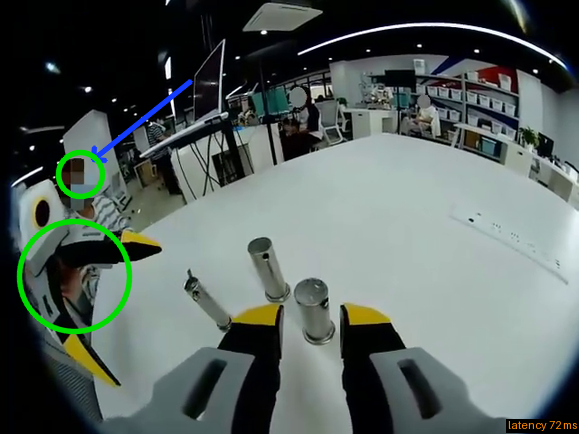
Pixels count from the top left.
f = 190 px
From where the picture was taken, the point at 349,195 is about 12.7 inches away.
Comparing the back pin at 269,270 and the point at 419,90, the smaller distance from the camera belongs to the back pin at 269,270.
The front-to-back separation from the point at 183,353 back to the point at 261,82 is 46.1 inches.
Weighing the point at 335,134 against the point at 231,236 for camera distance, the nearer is the point at 231,236.
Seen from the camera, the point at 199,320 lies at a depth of 6.1 inches.
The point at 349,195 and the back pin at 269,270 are 8.8 inches apart.
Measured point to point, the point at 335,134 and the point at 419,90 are 144.1 inches apart.
